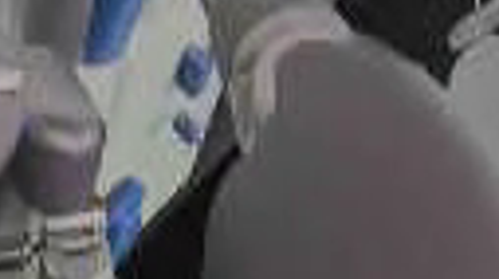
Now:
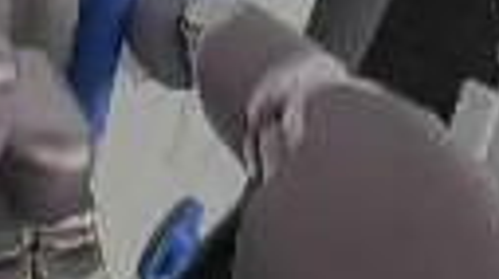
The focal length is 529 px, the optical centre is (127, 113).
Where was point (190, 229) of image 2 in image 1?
[132, 211]
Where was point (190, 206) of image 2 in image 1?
[131, 186]
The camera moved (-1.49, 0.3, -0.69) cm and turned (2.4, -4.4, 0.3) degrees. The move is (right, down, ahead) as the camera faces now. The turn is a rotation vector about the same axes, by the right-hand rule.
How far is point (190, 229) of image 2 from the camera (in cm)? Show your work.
Match in image 1: (132, 211)
Lens distortion: too large to triangulate
Estimated depth ~ 36.0 cm
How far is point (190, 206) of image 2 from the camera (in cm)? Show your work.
Match in image 1: (131, 186)
Lens distortion: too large to triangulate
Estimated depth ~ 35.7 cm
